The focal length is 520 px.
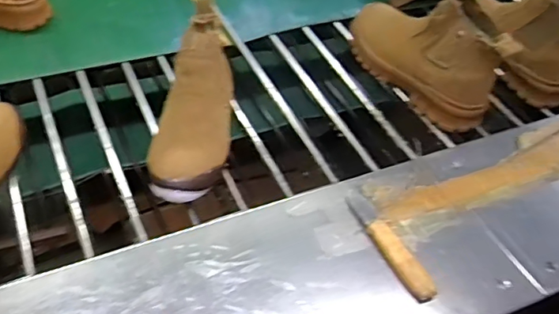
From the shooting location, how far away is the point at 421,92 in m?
0.87

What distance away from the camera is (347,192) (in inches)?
27.17

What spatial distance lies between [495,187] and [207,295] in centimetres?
43.1

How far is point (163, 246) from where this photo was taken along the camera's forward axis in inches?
23.23

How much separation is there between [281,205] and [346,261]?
0.11 m

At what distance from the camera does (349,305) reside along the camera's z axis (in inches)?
22.74

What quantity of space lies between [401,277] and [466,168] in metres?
0.23

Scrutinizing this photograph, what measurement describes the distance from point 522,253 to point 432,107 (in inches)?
11.20

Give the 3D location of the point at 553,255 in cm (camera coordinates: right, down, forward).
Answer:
(32.9, 12.3, 66.3)

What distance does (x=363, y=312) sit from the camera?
22.56 inches

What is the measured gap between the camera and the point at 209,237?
61.1 cm

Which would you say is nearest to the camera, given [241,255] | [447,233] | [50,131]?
[241,255]

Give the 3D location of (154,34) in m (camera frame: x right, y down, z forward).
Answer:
(-0.229, -0.220, 0.943)

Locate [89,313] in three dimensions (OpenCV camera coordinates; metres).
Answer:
(-0.202, 0.166, 0.518)

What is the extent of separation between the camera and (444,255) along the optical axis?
2.099ft

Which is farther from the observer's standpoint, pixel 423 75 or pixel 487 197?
pixel 423 75

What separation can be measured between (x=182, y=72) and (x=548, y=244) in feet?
1.70

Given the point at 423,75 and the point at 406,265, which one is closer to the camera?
the point at 406,265

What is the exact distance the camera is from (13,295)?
519 mm

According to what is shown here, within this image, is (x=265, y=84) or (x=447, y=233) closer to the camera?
(x=447, y=233)

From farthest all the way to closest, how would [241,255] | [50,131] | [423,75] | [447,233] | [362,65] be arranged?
[362,65]
[423,75]
[50,131]
[447,233]
[241,255]

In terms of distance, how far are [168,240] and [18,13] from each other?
53.6 cm

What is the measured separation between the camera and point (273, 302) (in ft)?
1.84
